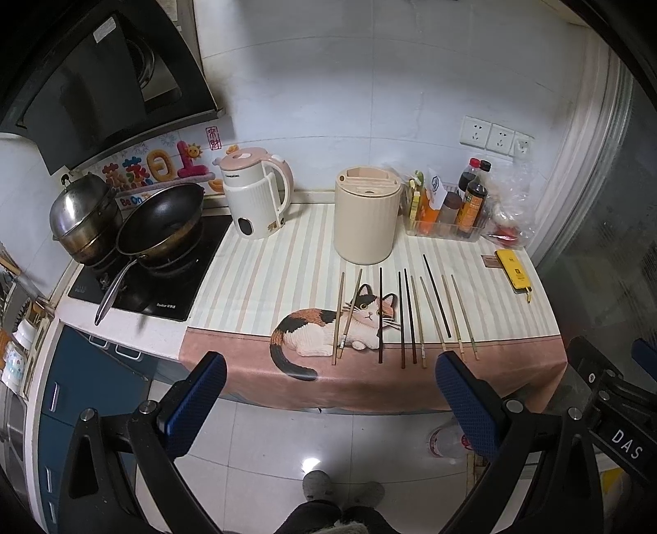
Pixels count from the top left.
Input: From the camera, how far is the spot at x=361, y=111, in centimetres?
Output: The camera is 51.5 centimetres from the spot at x=361, y=111.
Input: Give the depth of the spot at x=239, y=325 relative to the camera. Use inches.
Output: Maybe 19.4 inches.
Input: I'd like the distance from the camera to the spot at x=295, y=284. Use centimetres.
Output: Approximately 55.7 centimetres.
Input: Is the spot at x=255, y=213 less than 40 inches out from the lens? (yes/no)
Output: yes
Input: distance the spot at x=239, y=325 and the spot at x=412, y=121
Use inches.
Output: Somewhere around 24.9 inches.
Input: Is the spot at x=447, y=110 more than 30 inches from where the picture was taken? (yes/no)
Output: no
